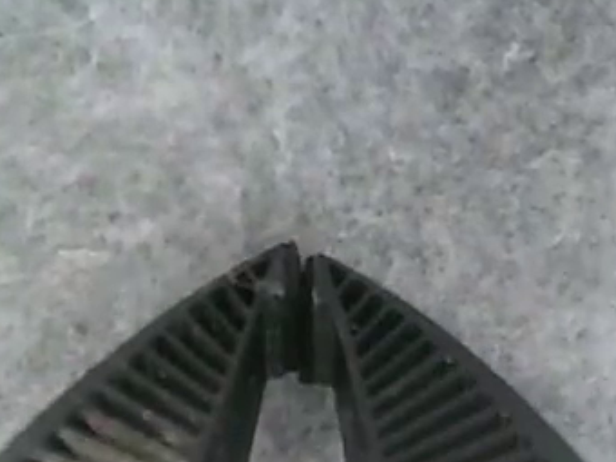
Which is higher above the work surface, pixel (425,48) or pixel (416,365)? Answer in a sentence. It's pixel (416,365).
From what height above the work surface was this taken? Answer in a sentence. The camera is at 11.8 centimetres.
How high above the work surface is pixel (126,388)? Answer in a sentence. Its height is 2.1 centimetres.
